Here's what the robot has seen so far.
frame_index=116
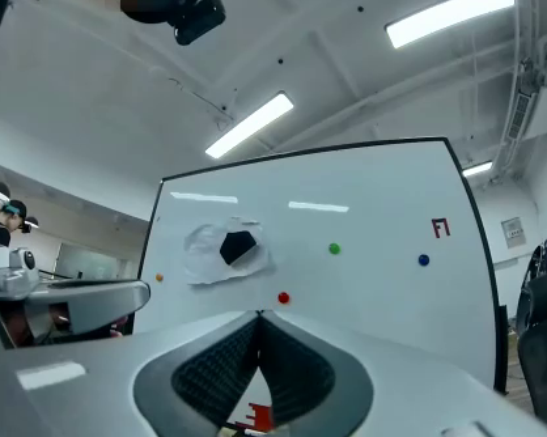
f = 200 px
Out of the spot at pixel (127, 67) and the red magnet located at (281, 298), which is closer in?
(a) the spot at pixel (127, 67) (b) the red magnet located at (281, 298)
(b)
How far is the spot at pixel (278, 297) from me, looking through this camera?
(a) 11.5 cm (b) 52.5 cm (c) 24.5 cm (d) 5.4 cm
(b)
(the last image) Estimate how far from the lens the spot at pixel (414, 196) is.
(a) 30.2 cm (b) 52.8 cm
(b)
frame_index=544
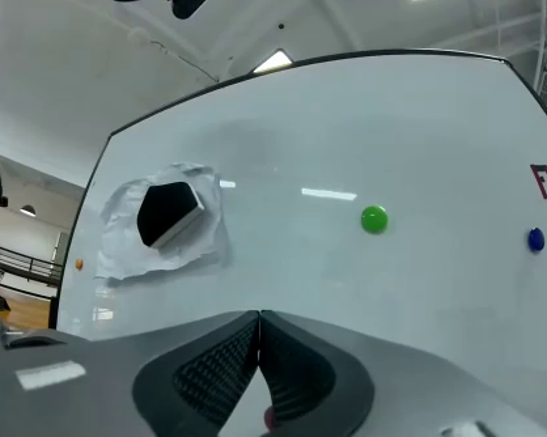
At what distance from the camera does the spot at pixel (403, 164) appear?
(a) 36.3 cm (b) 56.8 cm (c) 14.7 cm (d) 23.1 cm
(d)
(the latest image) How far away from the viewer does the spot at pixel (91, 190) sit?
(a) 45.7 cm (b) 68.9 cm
(a)
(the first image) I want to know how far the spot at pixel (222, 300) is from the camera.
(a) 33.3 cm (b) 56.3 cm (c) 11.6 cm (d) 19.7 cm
(b)
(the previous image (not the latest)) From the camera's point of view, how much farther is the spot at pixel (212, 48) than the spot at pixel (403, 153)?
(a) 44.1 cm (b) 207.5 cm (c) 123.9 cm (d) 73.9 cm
(c)
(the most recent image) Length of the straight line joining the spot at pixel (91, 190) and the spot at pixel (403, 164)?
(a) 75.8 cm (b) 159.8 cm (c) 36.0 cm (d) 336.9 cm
(a)
